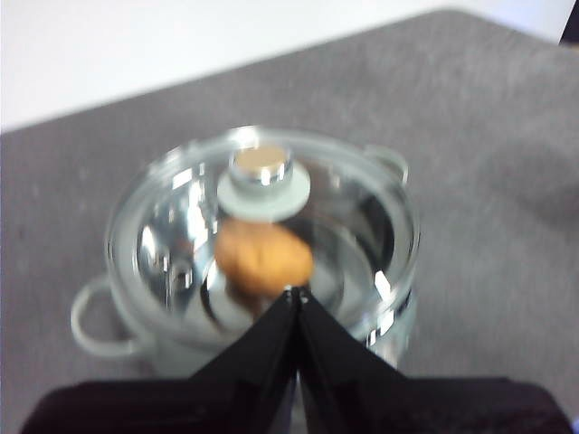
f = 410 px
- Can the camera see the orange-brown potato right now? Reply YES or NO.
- YES.
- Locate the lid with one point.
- (x=263, y=218)
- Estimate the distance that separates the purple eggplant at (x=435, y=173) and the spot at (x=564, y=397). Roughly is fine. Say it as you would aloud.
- Not in this picture.
